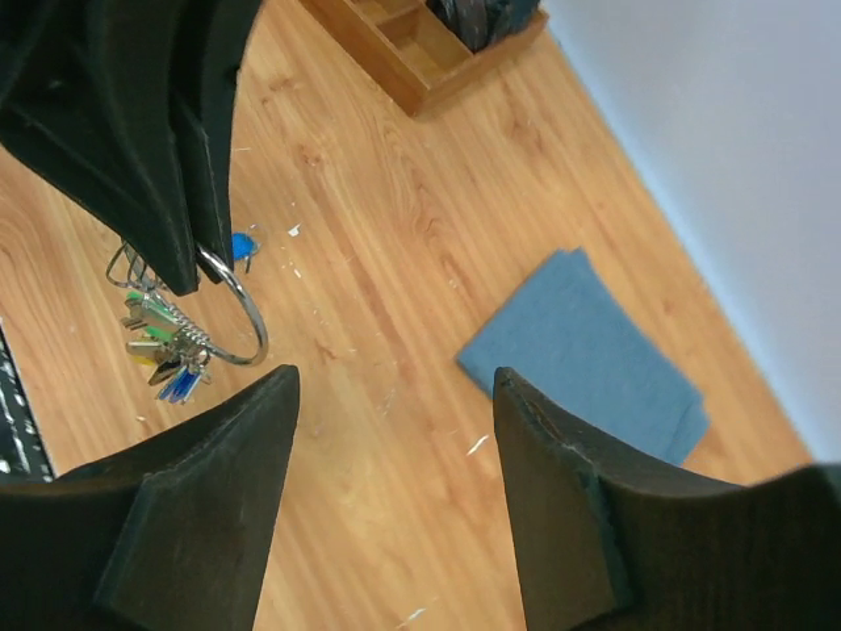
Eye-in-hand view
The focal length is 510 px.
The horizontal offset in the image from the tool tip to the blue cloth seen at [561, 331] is 6.1 inches right.
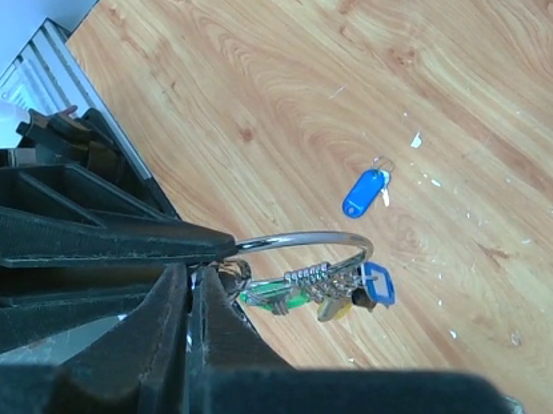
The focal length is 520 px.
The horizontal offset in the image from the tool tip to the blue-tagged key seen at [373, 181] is 5.9 inches right.
